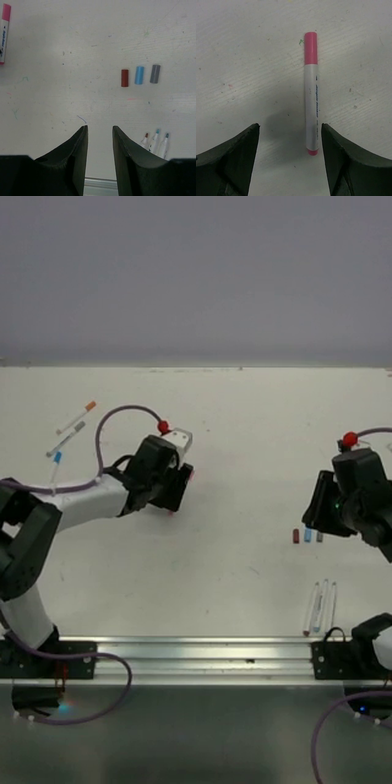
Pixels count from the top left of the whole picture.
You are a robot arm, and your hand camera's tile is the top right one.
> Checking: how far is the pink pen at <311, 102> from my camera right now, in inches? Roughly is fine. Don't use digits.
Six inches
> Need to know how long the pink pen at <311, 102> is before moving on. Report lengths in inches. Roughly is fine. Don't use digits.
Five inches
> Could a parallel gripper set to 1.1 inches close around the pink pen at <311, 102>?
Yes
